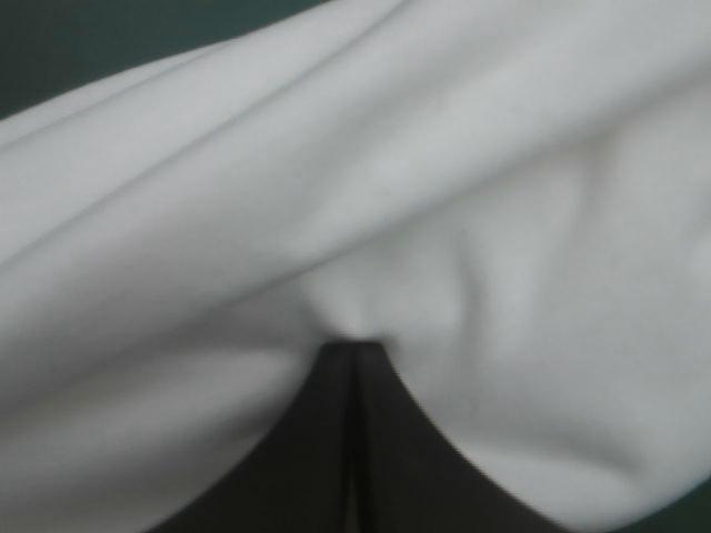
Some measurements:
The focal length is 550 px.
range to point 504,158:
11 cm.
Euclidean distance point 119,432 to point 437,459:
7 cm.
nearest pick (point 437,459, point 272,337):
Point 437,459.
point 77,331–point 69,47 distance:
6 cm.
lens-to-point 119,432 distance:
11 cm.
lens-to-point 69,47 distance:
11 cm.
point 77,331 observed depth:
10 cm.
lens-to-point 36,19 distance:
11 cm.
